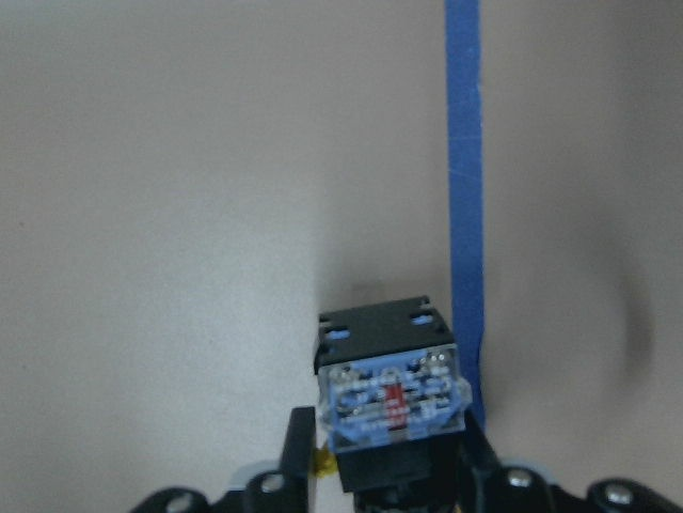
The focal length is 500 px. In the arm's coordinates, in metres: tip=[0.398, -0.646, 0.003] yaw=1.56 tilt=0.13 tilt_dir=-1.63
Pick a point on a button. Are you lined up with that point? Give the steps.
Button: at (393, 401)
Going straight down, the gripper lands at: (380, 436)
Error right in the image ≈ 0.007 m
Error up in the image ≈ 0.027 m
Image right, in the arm's axes = (cos(yaw), sin(yaw)) = (cos(1.56), sin(1.56)) = (0.011, 1.000)
Image up, in the arm's axes = (-sin(yaw), cos(yaw)) = (-1.000, 0.011)
Move = error right × image right + error up × image up = 0.007 × (0.011, 1.000) + 0.027 × (-1.000, 0.011) = (-0.027, 0.007) m
Target = tip + move = (0.398, -0.646) + (-0.027, 0.007) = (0.371, -0.639) m
Length of the move = √((-0.027)² + 0.007²) = 0.028 m
Lined up (within 0.02 m)? 0.028 ≥ 0.02, so no
